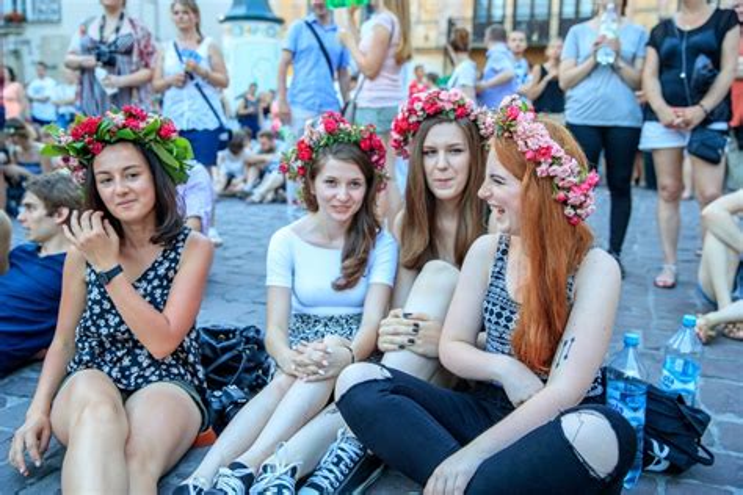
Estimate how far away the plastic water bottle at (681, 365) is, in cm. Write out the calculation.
Endpoints: (693, 315), (685, 401)
True span: about 35.5 cm
Span in pixels = sqrt((693 - 685)^2 + (401 - 315)^2) = 86 px
Focal length: about 740 px
Distance from the camera = focal length * true span / span in pixels = 740 * 35.5 / 86 = 305.5 cm
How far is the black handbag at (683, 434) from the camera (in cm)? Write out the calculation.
Endpoints: (678, 394), (678, 474)
True span: about 28.3 cm
Span in pixels = 474 - 394 = 80 px
Distance from the camera = focal length * true span / span in pixels = 740 * 28.3 / 80 = 261.8 cm
